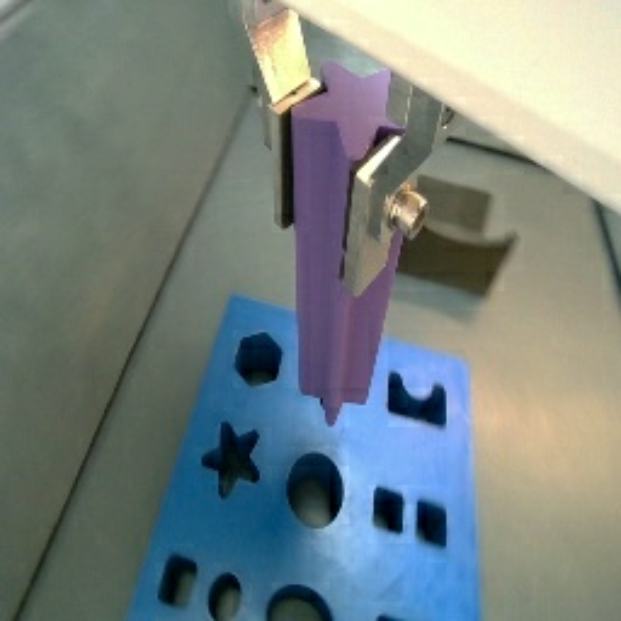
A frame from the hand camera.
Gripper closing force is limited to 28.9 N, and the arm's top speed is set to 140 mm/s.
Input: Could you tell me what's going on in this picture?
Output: A metal gripper is holding a long star-shaped peg above a board with holes of various shapes, on a grey metallic surface.
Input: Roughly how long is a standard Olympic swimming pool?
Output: An Olympic swimming pool is 50 metres long.
Input: Need the camera-distance difference: pixel (49, 132) minus pixel (520, 23).
Output: 280 millimeters
Input: I need to know which is nearer the camera, pixel (224, 571) or the blue block near (272, 413).
Output: Pixel (224, 571)
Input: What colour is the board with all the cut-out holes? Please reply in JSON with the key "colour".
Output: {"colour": "blue"}
Input: What is the depth value of pixel (411, 522)?
Output: 283 millimeters
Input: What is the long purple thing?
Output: A star-shaped peg
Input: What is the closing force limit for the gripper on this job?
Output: 28.9 N
